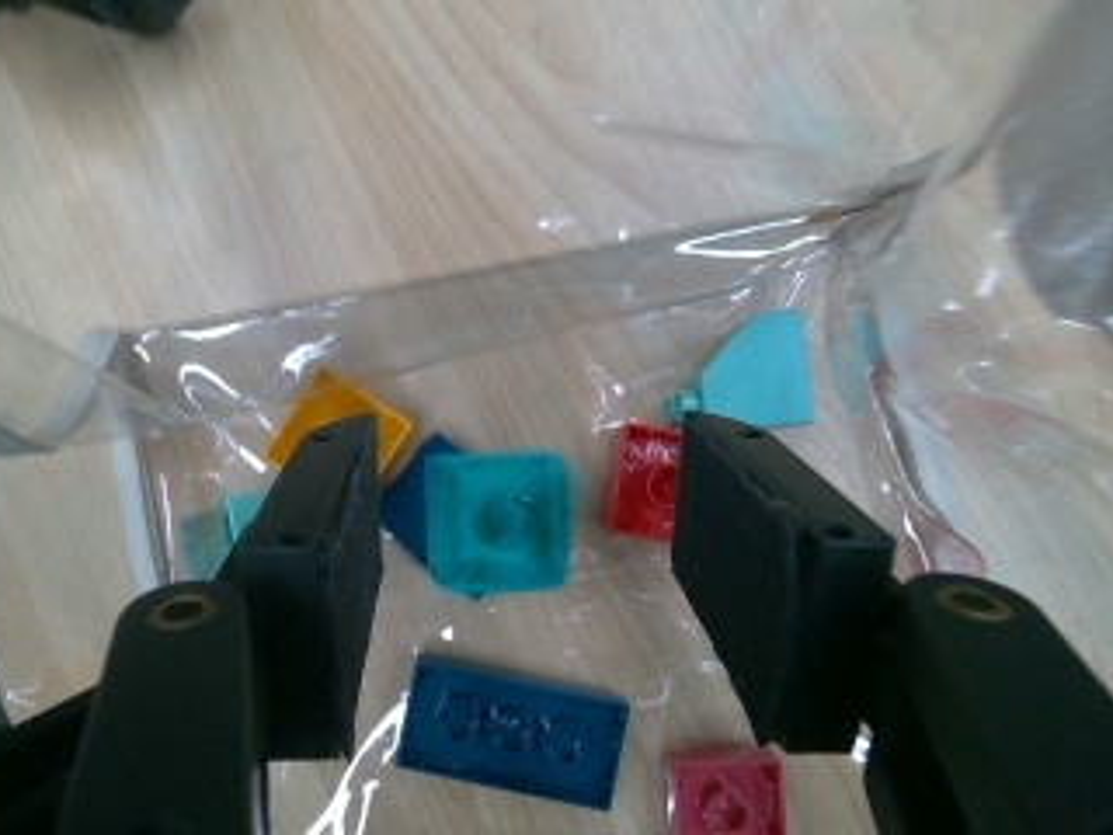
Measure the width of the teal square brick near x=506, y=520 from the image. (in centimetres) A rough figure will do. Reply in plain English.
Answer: The estimated width of the teal square brick near x=506, y=520 is 4 centimetres.
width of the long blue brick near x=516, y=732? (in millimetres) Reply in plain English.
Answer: The long blue brick near x=516, y=732 is approximately 35 millimetres in width.
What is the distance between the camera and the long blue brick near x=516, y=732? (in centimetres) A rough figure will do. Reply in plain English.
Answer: In this image, the depth of the long blue brick near x=516, y=732 is roughly 22 centimetres.
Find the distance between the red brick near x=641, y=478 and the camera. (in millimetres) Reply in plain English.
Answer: The range from the camera to the red brick near x=641, y=478 is 217 millimetres.
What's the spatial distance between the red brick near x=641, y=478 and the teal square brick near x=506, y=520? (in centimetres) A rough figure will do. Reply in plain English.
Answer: The estimated distance from the teal square brick near x=506, y=520 to the red brick near x=641, y=478 is 4 centimetres.
